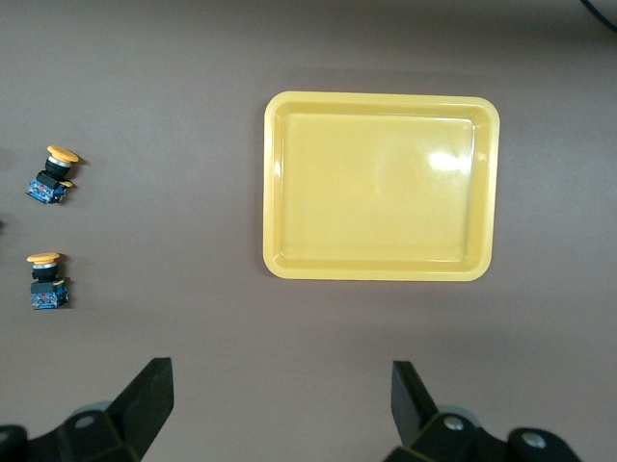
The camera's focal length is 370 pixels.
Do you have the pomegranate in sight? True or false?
false

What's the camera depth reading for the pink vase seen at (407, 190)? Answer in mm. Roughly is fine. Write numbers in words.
no pink vase visible

